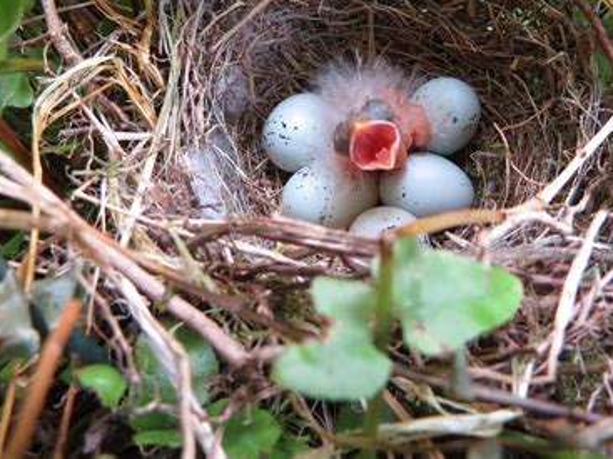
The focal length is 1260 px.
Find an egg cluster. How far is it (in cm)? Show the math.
Position in the image: (364, 189)
Edge pixels: (273, 162), (471, 137)
Size in pixels = √((471 − 273)² + (162 − 137)²) = 200 px
Actual size ≈ 4.1 cm
Depth = focal length × actual size / size in pixels = 1260 × 4.1 / 200 = 25.8 cm
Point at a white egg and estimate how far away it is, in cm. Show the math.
Position in the image: (328, 196)
Edge pixels: (281, 197), (376, 192)
Size in pixels = √((376 − 281)² + (197 − 192)²) = 95 px
Actual size ≈ 1.9 cm
Depth = focal length × actual size / size in pixels = 1260 × 1.9 / 95 = 25.2 cm
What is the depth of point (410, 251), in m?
0.156
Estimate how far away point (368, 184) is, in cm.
25.9
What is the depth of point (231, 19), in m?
0.254
